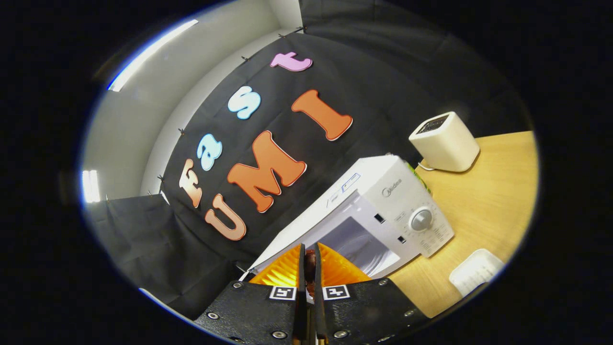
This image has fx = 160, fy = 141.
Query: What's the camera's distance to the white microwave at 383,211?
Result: 194 millimetres
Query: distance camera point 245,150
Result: 738 millimetres
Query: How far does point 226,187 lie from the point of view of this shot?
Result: 789 millimetres
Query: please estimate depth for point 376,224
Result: 224 millimetres
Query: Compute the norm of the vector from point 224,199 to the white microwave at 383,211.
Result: 861 millimetres
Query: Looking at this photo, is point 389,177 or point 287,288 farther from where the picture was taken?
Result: point 389,177
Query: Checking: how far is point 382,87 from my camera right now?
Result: 587 millimetres
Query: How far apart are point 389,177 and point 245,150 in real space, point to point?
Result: 717 millimetres
